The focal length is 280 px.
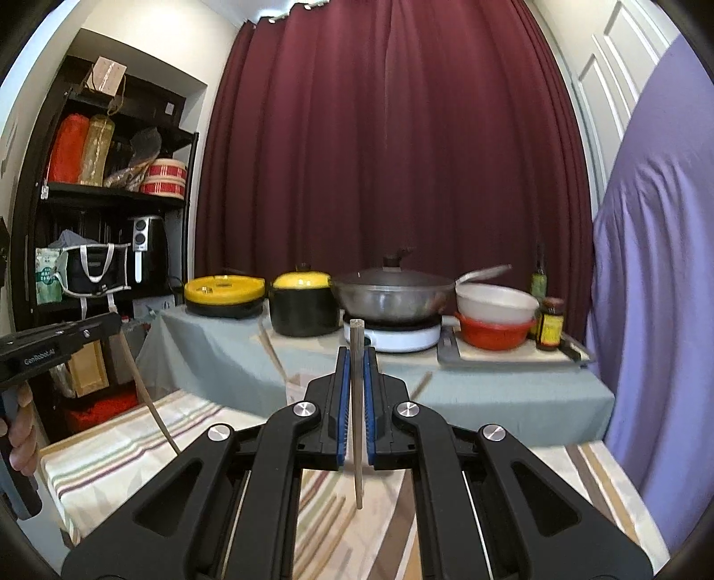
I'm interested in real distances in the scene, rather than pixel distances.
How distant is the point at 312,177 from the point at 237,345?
2.502 ft

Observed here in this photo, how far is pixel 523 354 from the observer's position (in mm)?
556

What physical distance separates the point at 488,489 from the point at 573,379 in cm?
62.5

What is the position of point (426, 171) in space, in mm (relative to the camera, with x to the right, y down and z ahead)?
(253, -427, 931)

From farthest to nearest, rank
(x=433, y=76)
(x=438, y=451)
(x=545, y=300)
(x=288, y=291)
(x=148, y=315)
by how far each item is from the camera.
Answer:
(x=148, y=315), (x=433, y=76), (x=288, y=291), (x=545, y=300), (x=438, y=451)

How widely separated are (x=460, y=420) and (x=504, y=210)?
2.503ft

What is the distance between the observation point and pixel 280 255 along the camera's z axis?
3.828 feet

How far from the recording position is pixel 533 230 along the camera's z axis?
0.866m

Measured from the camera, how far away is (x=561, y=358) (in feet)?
1.677

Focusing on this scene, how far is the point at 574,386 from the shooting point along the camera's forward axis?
0.432 metres

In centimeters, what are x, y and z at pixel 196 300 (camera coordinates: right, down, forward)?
(-51.5, 4.2, 76.5)

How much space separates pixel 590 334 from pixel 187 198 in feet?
5.587

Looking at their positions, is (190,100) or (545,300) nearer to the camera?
(545,300)

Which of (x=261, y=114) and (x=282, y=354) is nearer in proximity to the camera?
(x=282, y=354)

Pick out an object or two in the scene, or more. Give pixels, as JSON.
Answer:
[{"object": "striped tablecloth", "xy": [112, 451]}]

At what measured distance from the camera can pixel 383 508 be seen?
0.965 ft

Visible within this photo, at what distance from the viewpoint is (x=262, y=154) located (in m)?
1.132

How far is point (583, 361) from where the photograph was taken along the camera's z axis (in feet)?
1.554
